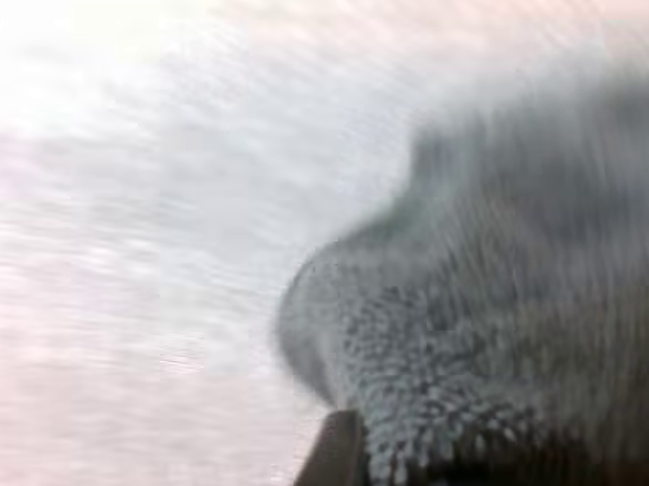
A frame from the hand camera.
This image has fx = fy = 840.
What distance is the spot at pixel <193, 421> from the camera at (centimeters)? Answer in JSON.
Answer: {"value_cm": 34.6}
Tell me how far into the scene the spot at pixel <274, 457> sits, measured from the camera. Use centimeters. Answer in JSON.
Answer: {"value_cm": 33.2}
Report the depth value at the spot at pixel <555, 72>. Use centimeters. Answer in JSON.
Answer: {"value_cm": 33.6}
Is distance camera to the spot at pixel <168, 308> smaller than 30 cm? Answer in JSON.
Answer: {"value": false}
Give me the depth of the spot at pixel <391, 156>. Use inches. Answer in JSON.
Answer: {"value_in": 13.7}
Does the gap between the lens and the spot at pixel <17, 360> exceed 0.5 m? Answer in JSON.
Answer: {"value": false}
